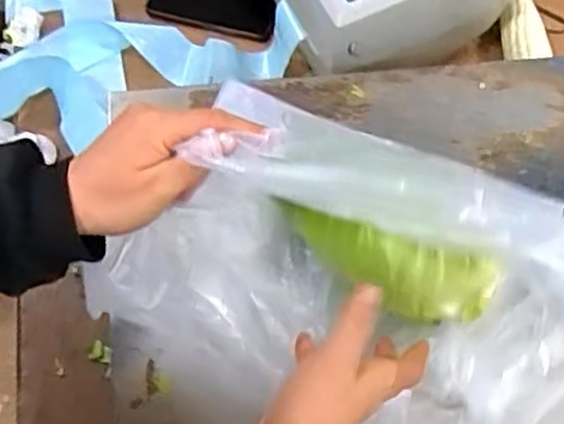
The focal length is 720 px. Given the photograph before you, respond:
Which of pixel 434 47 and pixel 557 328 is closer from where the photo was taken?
pixel 557 328

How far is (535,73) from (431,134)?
12.9 centimetres

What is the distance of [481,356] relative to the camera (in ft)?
1.517

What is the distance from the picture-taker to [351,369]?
17.77 inches

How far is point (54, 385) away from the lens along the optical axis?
0.735 metres

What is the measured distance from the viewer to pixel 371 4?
769 millimetres

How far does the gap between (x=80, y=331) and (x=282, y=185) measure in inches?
15.15

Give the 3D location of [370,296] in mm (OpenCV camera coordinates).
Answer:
(59, 56, 469)

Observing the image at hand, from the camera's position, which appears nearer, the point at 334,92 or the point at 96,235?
the point at 96,235

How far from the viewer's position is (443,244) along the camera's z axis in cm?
47.4

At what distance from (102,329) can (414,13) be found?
470 mm

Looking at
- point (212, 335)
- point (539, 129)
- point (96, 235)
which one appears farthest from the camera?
point (539, 129)

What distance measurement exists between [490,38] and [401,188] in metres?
0.531

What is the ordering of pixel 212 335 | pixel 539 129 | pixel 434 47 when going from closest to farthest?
pixel 212 335 → pixel 539 129 → pixel 434 47

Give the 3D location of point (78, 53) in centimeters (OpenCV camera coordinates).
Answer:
(-24.8, -19.2, 92.5)

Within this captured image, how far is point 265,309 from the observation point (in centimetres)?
63.2

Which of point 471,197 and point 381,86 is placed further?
point 381,86

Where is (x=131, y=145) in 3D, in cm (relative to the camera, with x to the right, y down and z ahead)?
(-9.8, -4.2, 48.3)

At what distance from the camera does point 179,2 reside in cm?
95.3

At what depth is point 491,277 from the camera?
1.783 ft

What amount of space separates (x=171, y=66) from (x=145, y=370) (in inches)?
16.99

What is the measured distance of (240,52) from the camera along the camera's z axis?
3.013 ft

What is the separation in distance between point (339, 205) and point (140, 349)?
0.794 feet
